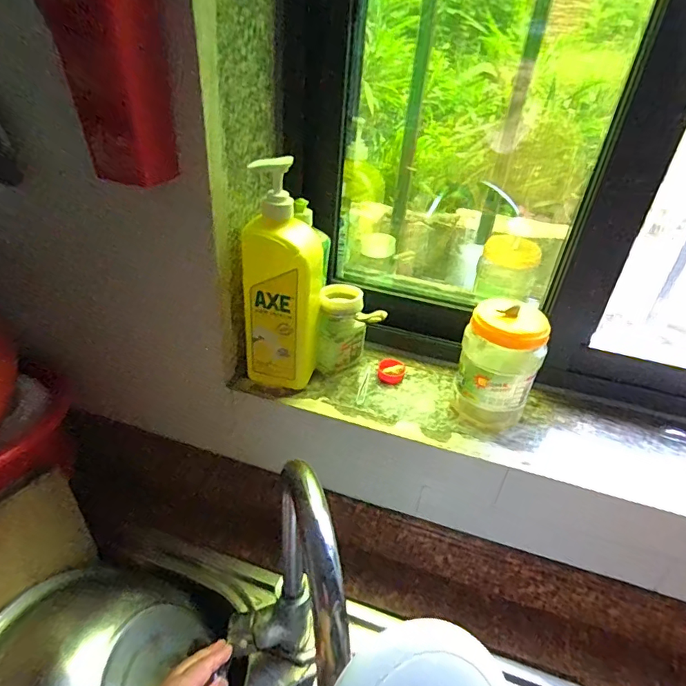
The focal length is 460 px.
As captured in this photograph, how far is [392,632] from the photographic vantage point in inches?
10.00

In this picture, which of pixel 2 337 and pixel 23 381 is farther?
pixel 23 381

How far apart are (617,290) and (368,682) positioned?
63.0 cm

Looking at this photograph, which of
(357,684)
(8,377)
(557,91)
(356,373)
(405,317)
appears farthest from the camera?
(557,91)

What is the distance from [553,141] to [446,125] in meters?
0.579

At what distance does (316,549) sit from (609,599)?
1.598 ft

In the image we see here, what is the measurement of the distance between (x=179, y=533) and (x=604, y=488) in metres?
0.597

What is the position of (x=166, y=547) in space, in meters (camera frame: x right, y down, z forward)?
(-0.269, 0.312, 0.708)

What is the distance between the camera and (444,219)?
1.743 metres

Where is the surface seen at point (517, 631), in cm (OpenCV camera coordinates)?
(22.7, 37.4, 60.3)

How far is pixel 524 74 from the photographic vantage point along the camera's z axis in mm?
2233

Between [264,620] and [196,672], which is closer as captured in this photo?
[196,672]

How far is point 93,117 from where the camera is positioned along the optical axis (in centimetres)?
41.2

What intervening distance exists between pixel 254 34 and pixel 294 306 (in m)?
0.286

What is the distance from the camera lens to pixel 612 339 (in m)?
0.698

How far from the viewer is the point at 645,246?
63.5 cm

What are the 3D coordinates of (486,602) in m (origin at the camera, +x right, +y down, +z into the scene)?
(0.195, 0.351, 0.628)

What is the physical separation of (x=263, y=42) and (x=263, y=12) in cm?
2.7

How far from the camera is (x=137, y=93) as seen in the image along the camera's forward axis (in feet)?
1.334

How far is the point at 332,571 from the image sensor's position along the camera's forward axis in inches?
11.47

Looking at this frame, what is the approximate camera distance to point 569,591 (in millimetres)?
590

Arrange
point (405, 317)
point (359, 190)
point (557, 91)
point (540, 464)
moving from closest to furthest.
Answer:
point (540, 464), point (359, 190), point (405, 317), point (557, 91)

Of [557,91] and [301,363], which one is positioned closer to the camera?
[301,363]
